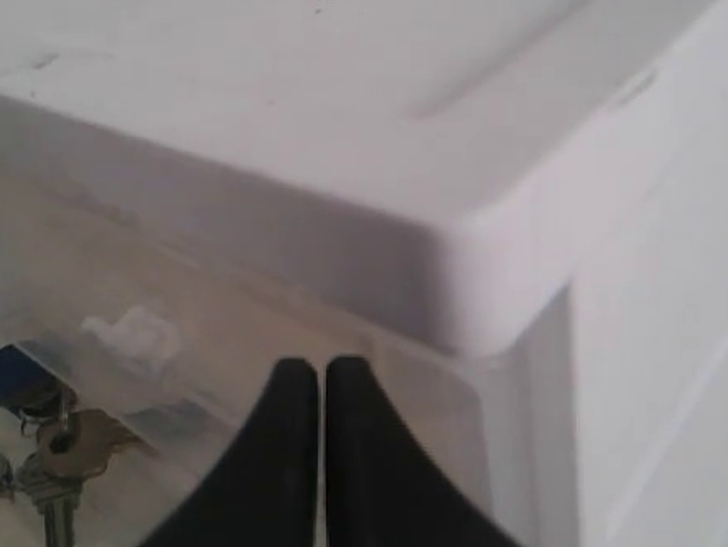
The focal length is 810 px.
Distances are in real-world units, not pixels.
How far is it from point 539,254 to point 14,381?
30.1 cm

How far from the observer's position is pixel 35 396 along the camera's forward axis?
1.120 feet

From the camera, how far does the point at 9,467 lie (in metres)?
0.373

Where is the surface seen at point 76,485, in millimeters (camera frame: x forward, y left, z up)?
(326, 113, -83)

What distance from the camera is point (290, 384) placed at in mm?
105

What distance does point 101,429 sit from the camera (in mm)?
326

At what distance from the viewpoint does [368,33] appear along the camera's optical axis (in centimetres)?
14.3

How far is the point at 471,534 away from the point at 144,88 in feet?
0.298

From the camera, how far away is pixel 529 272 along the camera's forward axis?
0.099 meters

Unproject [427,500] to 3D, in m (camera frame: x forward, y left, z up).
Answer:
(0.081, -0.006, -0.022)

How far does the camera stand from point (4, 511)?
355 millimetres

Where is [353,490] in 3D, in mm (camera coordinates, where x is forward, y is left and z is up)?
(83, 1, -21)

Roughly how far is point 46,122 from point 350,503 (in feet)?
0.270

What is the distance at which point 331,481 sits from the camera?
0.317 feet

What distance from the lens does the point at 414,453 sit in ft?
0.298
